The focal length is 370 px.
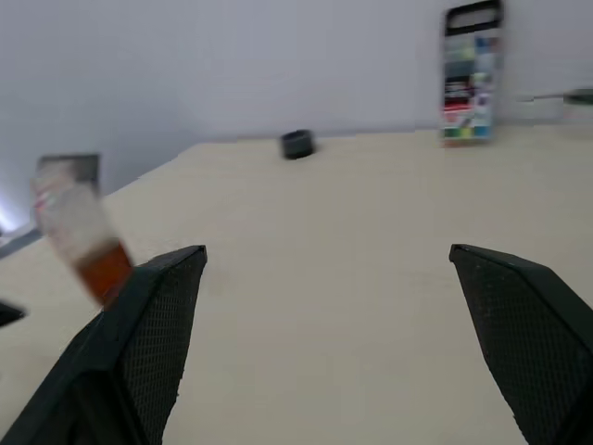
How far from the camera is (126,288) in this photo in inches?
2.76

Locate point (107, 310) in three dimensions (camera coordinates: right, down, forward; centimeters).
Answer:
(-3.3, 1.6, 6.5)

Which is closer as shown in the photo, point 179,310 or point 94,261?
point 179,310

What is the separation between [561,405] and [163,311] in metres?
0.07

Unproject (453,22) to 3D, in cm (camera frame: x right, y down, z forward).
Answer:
(24.5, -29.9, 54.0)

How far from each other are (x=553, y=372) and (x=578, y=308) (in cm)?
1.2

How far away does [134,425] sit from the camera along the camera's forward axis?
0.198 ft

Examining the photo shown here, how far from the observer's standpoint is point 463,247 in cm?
10.0

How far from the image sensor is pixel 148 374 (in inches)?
2.53

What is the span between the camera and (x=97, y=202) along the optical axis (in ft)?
1.27

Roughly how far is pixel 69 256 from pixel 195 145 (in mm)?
619

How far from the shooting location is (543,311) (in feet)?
0.22

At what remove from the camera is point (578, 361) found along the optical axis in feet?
0.19

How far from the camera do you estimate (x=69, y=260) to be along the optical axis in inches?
14.88

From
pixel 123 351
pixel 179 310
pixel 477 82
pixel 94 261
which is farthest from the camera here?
pixel 477 82

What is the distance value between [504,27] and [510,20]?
0.01 metres

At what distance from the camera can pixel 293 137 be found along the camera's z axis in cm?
68.2

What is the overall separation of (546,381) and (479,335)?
0.02 m

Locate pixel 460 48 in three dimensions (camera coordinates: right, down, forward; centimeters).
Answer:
(24.9, -25.5, 53.0)

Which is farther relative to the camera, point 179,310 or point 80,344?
point 179,310

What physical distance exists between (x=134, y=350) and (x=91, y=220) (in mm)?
368

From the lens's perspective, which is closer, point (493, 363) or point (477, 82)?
point (493, 363)

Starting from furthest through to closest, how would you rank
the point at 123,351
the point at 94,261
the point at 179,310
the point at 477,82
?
the point at 477,82 → the point at 94,261 → the point at 179,310 → the point at 123,351
